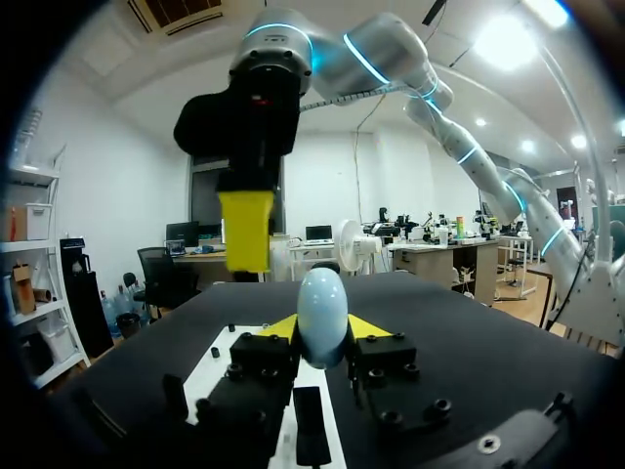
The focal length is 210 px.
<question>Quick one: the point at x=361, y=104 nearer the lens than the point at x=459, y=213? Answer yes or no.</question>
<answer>Yes.</answer>
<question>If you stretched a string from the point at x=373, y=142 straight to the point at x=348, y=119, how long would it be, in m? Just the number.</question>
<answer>0.55</answer>
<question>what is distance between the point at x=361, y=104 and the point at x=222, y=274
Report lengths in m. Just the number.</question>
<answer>2.67</answer>
